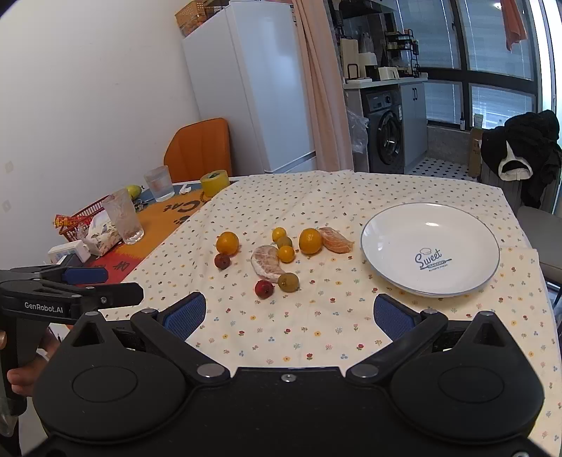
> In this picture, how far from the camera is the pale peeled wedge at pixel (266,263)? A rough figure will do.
roughly 39 cm
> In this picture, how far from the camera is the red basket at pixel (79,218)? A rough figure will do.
roughly 61 cm
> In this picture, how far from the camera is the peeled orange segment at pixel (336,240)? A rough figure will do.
roughly 40 cm
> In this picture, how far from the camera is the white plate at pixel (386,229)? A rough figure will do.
roughly 39 cm
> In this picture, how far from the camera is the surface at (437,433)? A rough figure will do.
roughly 3 cm
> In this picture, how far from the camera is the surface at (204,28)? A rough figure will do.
roughly 95 cm
